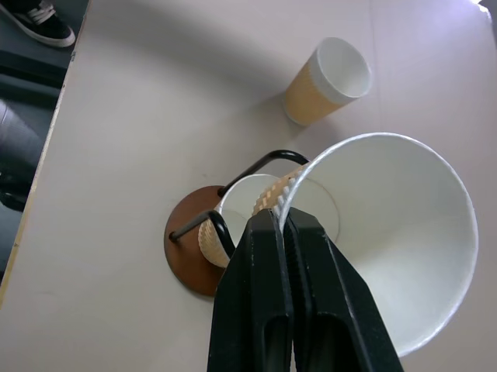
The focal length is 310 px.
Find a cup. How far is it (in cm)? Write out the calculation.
Position in the image: (306, 100)
Edge pixels: (302, 125), (356, 50)
Size in the image = √((356 − 302)² + (125 − 50)²) = 92 px
Real size ≈ 10.2 cm
Depth = focal length × real size / size in the image = 310 × 10.2 / 92 = 34.4 cm
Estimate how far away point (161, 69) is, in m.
0.33
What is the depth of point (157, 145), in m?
0.30
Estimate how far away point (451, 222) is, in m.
0.10
